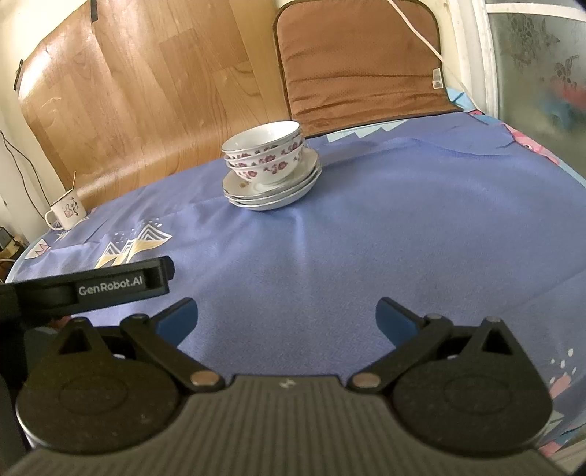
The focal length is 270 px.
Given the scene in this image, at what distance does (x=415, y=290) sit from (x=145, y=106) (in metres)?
0.668

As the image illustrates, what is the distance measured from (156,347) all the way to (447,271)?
18.4 centimetres

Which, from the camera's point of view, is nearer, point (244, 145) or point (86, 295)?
point (86, 295)

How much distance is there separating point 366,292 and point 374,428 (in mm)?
146

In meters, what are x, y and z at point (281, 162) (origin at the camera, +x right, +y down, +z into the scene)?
(-0.003, -0.074, 0.273)

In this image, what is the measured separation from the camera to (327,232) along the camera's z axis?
0.797ft

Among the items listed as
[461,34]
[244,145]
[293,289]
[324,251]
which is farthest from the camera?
[461,34]

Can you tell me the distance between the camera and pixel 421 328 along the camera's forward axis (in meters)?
0.083

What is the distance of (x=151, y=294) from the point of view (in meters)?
0.147

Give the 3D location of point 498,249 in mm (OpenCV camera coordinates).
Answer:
(166, 12, 164)

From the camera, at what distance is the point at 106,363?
54 millimetres

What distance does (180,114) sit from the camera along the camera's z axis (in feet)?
1.859

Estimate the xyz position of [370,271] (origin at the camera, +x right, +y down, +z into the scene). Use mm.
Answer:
(63, 28, 193)

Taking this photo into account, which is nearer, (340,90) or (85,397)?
(85,397)

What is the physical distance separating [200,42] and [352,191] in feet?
1.605

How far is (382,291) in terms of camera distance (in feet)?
0.579

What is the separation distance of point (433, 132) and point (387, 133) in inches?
3.16

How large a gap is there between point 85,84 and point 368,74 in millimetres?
698

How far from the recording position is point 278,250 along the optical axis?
244 millimetres

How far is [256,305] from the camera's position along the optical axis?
0.201m

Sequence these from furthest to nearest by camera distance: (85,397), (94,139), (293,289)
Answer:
(94,139)
(293,289)
(85,397)

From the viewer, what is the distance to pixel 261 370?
0.513ft
